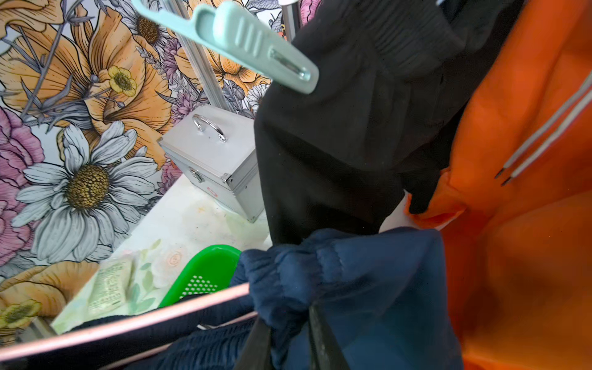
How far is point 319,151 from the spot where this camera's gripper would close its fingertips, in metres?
0.09

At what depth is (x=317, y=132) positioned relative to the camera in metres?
0.13

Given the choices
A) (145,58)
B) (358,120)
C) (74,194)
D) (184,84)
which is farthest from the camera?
(184,84)

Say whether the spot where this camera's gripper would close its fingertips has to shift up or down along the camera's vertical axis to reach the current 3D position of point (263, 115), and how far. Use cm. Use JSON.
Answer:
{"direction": "up", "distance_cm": 8.7}

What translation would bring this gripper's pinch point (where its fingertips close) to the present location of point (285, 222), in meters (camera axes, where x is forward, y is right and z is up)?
(0.091, -0.005, 0.026)

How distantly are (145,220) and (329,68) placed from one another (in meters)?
0.65

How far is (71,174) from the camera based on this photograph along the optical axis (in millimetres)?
466

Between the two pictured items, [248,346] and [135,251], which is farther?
[135,251]

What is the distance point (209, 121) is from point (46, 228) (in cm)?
42.5

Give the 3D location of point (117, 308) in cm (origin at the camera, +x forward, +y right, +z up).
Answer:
(45.3, -37.9, -23.5)

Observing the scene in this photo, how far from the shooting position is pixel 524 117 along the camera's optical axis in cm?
26.8

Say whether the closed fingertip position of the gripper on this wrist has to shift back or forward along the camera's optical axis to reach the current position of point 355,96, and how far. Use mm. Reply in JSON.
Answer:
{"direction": "forward", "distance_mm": 34}

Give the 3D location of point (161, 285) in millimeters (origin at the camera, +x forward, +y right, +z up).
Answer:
(467, -291, -193)

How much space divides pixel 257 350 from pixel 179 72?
2.431 feet

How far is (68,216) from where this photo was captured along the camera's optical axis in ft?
1.58

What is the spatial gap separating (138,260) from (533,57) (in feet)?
2.55

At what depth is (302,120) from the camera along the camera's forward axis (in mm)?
116

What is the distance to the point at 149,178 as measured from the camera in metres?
0.62

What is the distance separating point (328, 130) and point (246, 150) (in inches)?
12.35

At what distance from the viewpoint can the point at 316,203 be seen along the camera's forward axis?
0.18 m

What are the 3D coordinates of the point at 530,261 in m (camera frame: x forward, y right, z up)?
(0.159, 0.185, -0.049)

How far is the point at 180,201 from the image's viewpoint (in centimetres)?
59.3

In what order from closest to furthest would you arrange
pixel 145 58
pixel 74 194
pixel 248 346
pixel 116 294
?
pixel 248 346 → pixel 116 294 → pixel 74 194 → pixel 145 58

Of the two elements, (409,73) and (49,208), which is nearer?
(409,73)

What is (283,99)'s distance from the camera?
104 mm

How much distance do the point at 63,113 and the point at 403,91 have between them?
62.5cm

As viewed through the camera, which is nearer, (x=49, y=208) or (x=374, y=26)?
(x=374, y=26)
